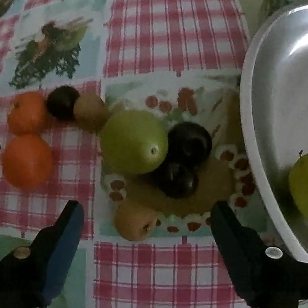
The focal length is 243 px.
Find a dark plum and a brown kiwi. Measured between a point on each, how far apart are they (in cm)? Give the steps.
Dark plum: pixel (62, 101), depth ≈ 17.0 cm
Brown kiwi: pixel (134, 219), depth ≈ 13.4 cm
Offset across the image ≈ 9.2 cm
Depth offset = 17.0 - 13.4 = 3.6 cm
Straight-line distance = √(offset across the image² + depth offset²) = √(9.2² + 3.6²) = 9.9 cm
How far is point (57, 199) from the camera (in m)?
0.168
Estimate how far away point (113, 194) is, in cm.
16.3
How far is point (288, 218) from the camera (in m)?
0.120
